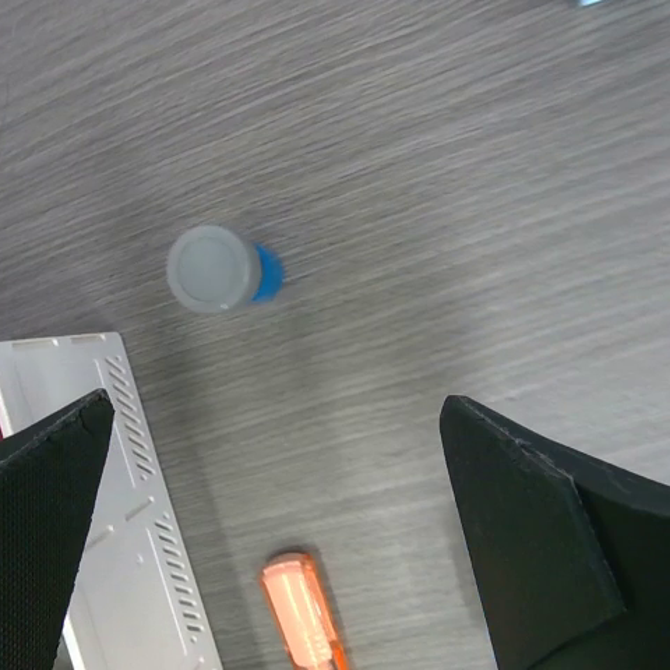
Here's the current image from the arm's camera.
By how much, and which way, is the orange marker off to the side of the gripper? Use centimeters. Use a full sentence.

The left-right offset of the orange marker with respect to the end effector is 0.5 cm right.

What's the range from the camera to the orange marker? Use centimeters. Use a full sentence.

From where the picture was taken, the orange marker is about 24.7 cm away.

